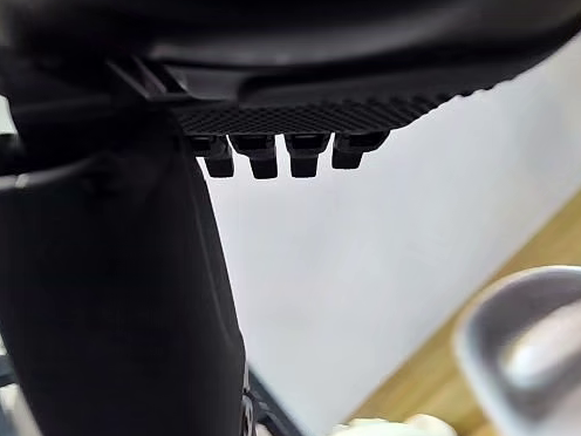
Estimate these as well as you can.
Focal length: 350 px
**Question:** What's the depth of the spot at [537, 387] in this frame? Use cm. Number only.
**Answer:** 17.5

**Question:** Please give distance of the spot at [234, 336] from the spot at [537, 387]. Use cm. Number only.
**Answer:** 17.5

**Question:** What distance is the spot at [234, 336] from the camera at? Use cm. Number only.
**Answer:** 7.3

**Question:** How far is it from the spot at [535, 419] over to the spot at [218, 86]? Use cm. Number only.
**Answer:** 20.9

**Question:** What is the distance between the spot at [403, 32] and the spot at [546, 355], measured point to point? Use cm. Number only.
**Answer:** 19.1

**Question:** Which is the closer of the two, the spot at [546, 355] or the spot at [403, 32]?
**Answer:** spot at [403, 32]

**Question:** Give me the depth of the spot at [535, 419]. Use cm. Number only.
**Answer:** 17.3

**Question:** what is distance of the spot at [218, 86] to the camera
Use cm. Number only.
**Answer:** 5.6

